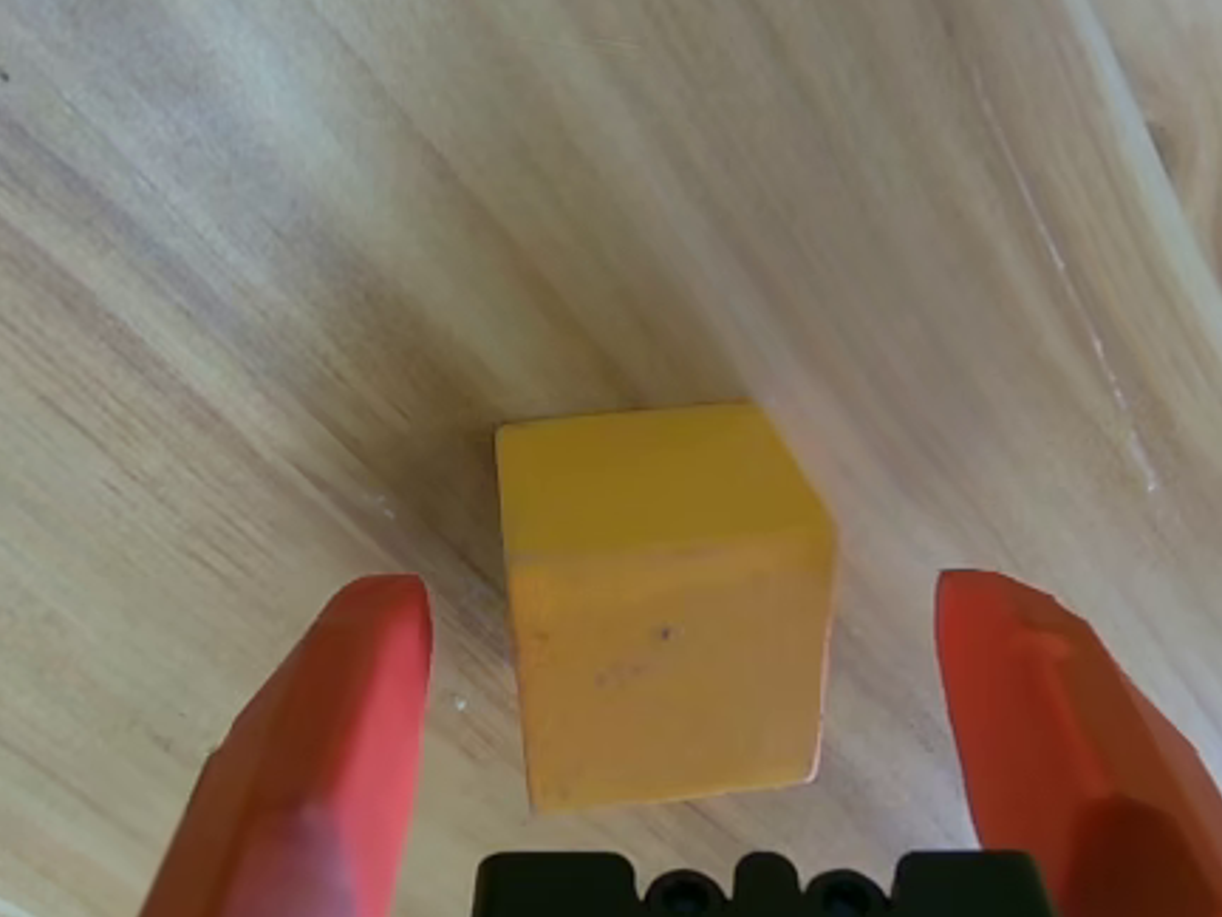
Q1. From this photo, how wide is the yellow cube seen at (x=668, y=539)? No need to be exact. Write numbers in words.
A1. Four centimetres.

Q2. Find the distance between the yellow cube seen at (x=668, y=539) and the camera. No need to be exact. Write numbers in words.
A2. Thirteen centimetres.

